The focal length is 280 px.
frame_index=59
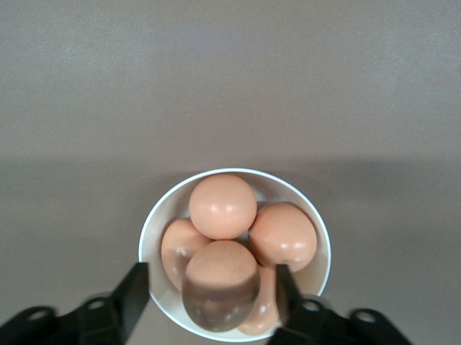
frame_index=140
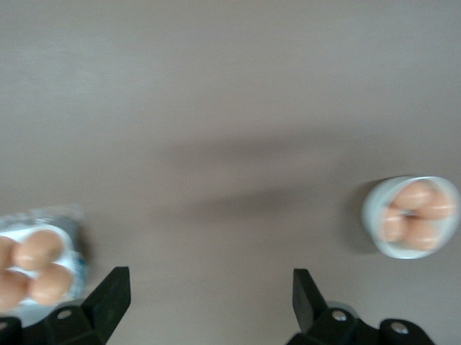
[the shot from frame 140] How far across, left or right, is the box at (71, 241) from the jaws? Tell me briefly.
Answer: Should be 18.2cm to the left.
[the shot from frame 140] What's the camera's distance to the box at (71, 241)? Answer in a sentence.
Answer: I'd say 33.5cm.
